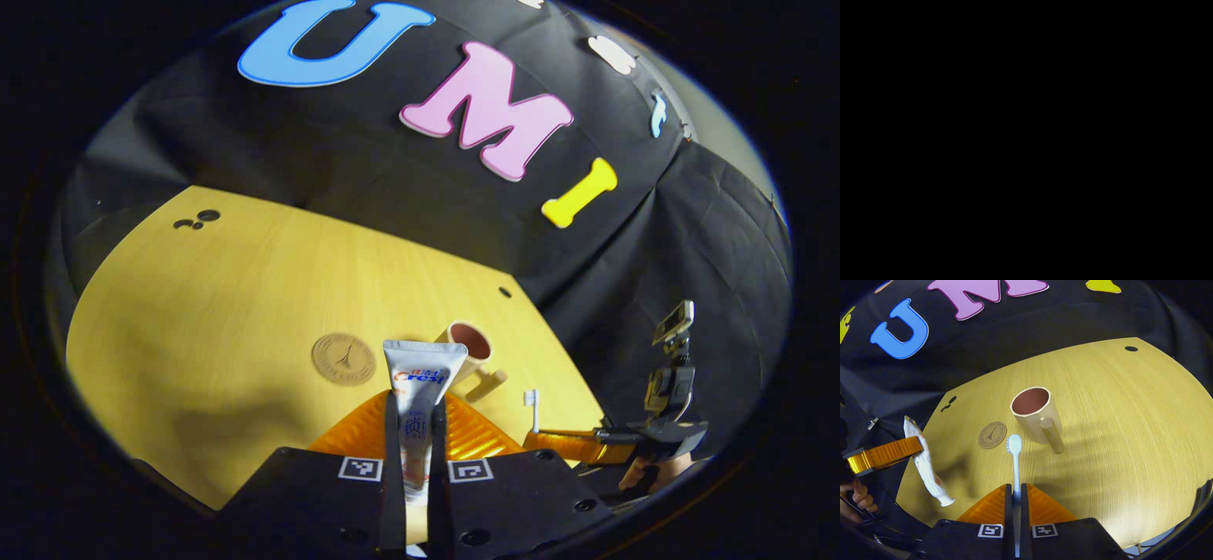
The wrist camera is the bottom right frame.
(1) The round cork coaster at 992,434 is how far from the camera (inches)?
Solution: 14.9 inches
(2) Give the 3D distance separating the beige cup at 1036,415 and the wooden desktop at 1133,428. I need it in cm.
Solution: 19.1 centimetres
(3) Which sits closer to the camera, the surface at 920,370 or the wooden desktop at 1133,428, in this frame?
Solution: the wooden desktop at 1133,428
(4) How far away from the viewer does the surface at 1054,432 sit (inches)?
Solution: 8.0 inches
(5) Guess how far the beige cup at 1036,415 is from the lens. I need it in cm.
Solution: 22.1 centimetres
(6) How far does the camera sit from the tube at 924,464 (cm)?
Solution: 16.9 centimetres
